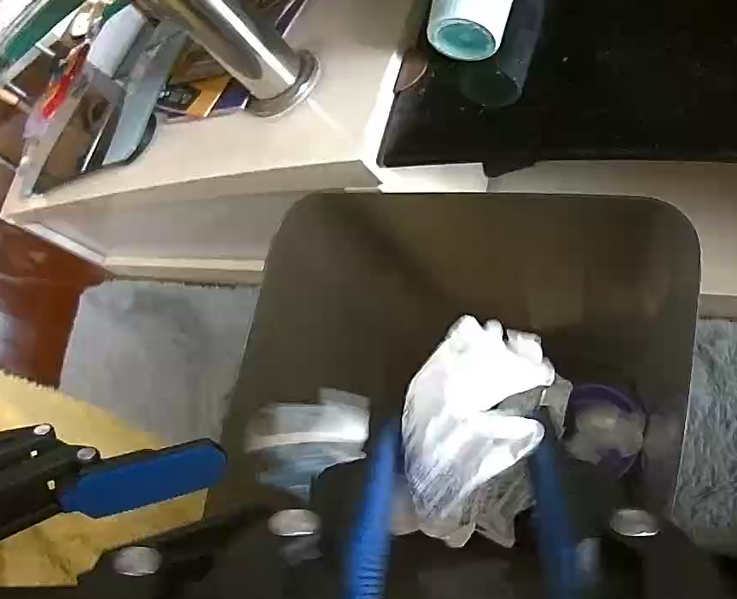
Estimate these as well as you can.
[request] Kindly provide the distance between the white crumpled wrapper at (472, 418) and the spot at pixel (246, 88).
A. 45.1 centimeters B. 26.8 centimeters
[reply] B.
[request] Nearer to camera: the spot at pixel (310, 338), or the white crumpled wrapper at (472, 418)?
A. the spot at pixel (310, 338) B. the white crumpled wrapper at (472, 418)
[reply] B.
[request] Where along the depth axis is the spot at pixel (78, 85), counting from the camera?
A. 32.4 centimeters B. 49.8 centimeters C. 76.6 centimeters
[reply] B.
[request] What depth would a depth sensor at the camera report for the spot at pixel (335, 218)?
A. 47.4 centimeters B. 25.6 centimeters
[reply] B.
